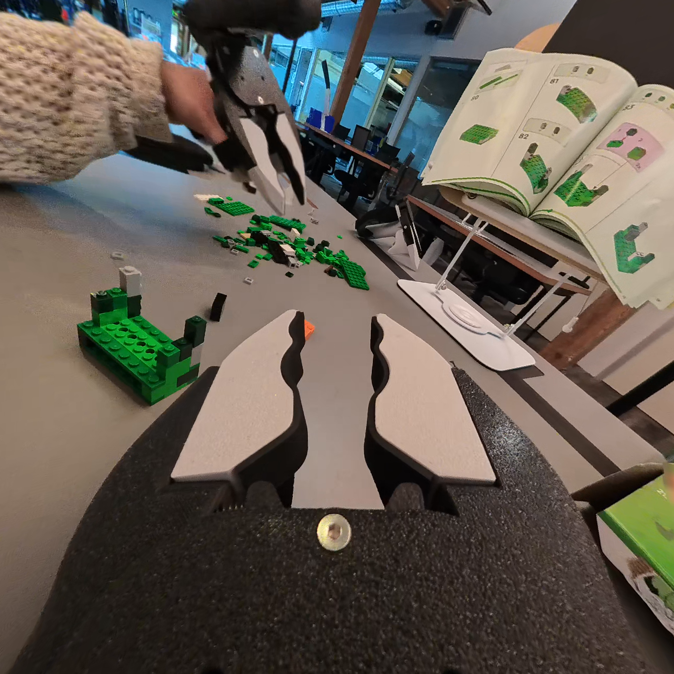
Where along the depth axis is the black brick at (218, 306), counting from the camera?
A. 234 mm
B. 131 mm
A
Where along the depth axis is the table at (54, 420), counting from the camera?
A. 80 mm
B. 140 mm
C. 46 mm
B
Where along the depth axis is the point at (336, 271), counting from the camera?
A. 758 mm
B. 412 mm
B
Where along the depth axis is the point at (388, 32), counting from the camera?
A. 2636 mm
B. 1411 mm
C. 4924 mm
C
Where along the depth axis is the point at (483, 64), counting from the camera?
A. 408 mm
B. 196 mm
A
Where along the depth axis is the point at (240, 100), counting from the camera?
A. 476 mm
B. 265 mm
B
